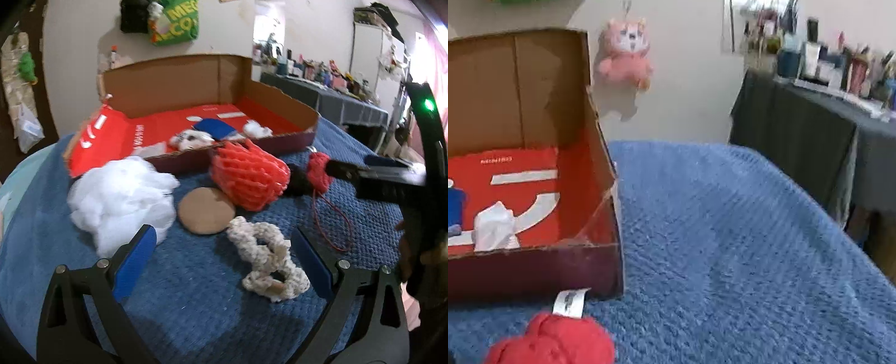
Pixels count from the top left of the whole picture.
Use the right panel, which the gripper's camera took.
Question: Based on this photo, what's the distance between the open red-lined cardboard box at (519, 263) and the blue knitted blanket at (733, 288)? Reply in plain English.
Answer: 12.8cm or so.

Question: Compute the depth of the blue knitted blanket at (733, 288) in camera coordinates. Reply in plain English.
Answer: Estimated at 22.2cm.

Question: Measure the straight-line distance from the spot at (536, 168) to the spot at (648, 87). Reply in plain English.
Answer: About 95.7cm apart.

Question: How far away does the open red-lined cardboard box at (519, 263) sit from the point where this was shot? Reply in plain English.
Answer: I'd estimate 16.6cm.

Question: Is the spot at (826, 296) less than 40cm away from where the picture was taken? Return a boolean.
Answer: True

